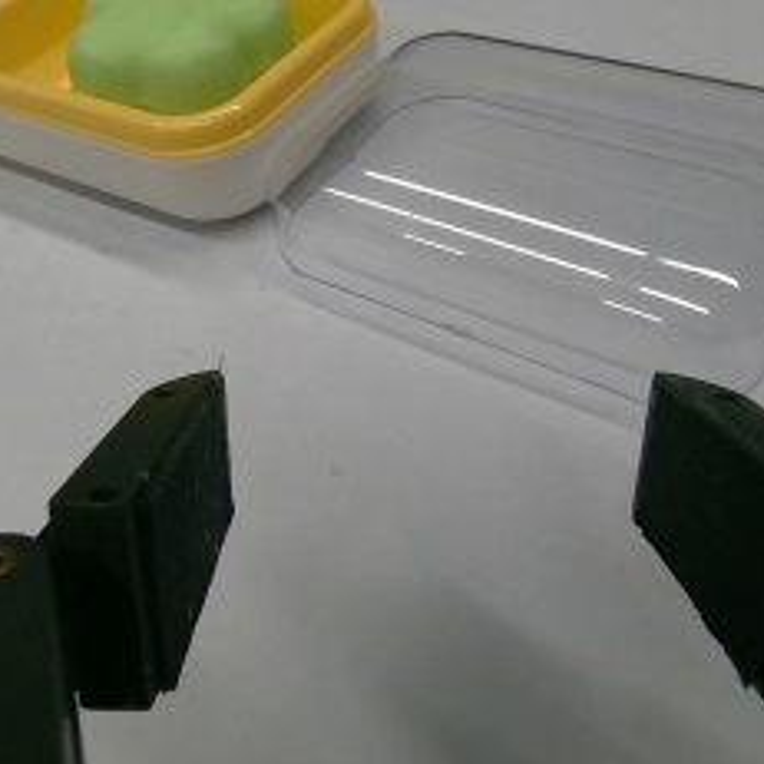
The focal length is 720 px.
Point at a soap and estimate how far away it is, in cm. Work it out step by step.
Location: (167, 57)
Endpoints: (71, 57), (279, 57)
Size in pixels = 279 - 71 = 208 px
Real size ≈ 5.7 cm
Depth = focal length · real size / size in pixels = 720 · 5.7 / 208 = 19.7 cm
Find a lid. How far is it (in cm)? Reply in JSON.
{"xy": [560, 206], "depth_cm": 19.9}
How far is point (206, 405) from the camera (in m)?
0.091
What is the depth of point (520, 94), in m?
0.235
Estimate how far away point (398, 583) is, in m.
0.138
